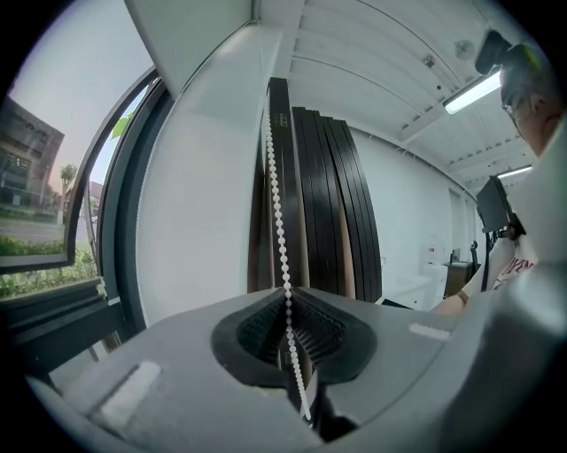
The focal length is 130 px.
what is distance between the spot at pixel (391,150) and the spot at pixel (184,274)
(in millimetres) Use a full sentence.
The distance separating the spot at pixel (391,150) and the spot at pixel (184,274) is roughly 2588 mm.

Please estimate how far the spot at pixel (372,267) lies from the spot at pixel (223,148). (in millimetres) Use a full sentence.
The estimated distance from the spot at pixel (223,148) to the spot at pixel (372,267) is 583 mm.

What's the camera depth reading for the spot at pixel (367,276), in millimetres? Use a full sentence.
The distance from the camera to the spot at pixel (367,276) is 421 mm.

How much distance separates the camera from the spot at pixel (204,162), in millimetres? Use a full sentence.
Seen from the camera, the spot at pixel (204,162) lies at a depth of 238 mm.

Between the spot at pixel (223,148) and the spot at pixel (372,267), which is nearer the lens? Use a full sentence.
Of the spot at pixel (372,267) and the spot at pixel (223,148), the one in front from the camera's view is the spot at pixel (223,148).

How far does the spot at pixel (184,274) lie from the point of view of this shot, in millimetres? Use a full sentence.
In camera coordinates, the spot at pixel (184,274) has a depth of 218 mm.

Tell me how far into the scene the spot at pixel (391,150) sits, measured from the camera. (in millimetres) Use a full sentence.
From the viewpoint of this photo, the spot at pixel (391,150) is 1573 mm away.

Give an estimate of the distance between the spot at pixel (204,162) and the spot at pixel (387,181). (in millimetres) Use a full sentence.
From the spot at pixel (204,162) to the spot at pixel (387,181) it is 2036 mm.

